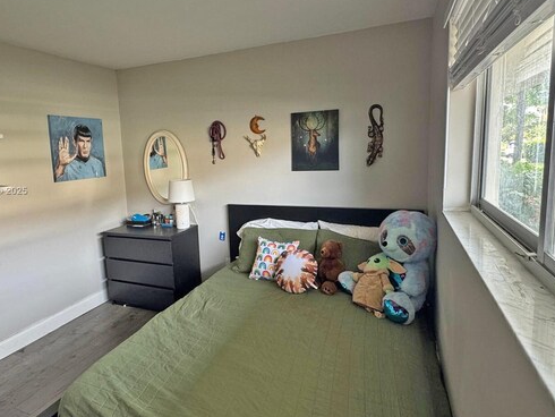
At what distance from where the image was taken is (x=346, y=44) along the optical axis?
2.66 m

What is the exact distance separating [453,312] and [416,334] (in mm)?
512

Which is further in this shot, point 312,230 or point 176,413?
point 312,230

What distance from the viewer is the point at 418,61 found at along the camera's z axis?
253 cm

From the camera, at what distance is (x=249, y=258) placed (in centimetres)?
269

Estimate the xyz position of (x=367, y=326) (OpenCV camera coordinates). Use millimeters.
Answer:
(470, 628, 1940)

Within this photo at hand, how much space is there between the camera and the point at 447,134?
5.76 feet

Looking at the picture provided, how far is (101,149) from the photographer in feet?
10.5

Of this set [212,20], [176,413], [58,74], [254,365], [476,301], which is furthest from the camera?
[58,74]

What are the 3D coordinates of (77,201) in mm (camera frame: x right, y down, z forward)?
(-1820, -67, 2974)

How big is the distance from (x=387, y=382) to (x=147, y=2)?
225 centimetres

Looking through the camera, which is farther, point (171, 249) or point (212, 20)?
point (171, 249)

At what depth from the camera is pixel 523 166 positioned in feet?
3.69

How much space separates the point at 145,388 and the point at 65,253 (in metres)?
2.00

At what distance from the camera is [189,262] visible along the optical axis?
316cm

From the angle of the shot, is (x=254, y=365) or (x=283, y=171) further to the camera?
(x=283, y=171)

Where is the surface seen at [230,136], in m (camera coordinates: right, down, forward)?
(-0.43, -0.65, 3.06)

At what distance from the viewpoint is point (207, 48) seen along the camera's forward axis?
2793 mm

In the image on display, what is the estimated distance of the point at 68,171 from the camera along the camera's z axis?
9.40 feet

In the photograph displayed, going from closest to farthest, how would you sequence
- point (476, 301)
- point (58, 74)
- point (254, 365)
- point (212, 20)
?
point (476, 301), point (254, 365), point (212, 20), point (58, 74)

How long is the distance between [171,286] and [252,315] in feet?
4.04

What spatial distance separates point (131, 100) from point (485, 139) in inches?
120

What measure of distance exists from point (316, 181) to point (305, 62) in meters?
0.96
